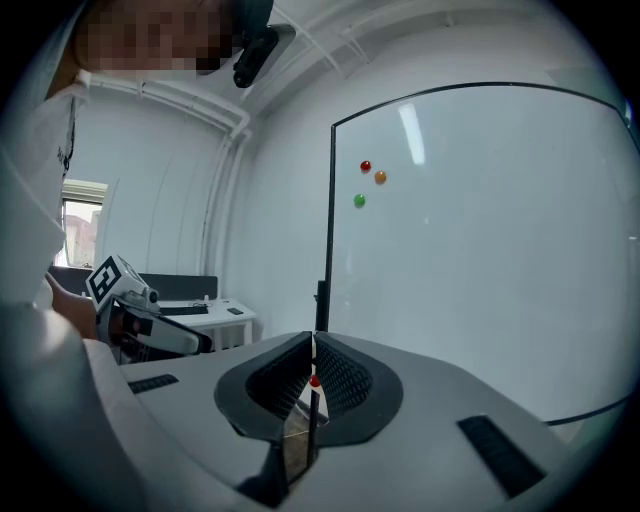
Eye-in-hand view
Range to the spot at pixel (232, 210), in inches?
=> 63.7
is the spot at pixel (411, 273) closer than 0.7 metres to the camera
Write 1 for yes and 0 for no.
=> 1
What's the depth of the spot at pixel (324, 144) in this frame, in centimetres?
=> 99.6
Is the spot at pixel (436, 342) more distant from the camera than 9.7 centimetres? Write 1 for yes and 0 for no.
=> 1
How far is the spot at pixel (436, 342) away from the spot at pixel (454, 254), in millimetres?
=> 181
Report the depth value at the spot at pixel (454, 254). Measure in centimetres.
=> 23.5
